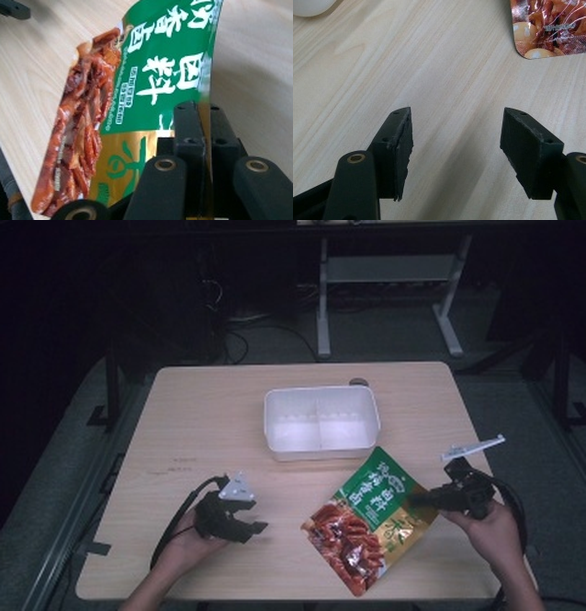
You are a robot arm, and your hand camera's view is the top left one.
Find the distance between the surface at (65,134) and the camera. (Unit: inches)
9.2 in
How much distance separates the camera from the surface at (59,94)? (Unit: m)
0.268 m
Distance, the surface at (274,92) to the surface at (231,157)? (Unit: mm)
113 mm
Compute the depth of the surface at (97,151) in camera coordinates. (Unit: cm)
20.2 cm
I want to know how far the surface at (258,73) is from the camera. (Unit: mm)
179 mm
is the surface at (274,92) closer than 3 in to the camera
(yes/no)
No
